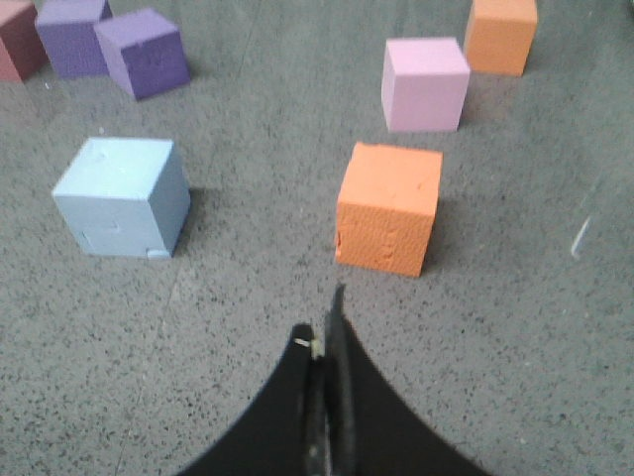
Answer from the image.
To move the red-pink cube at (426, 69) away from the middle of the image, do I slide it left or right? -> right
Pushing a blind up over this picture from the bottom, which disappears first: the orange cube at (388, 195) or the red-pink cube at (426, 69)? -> the orange cube
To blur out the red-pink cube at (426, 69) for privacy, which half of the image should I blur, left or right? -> right
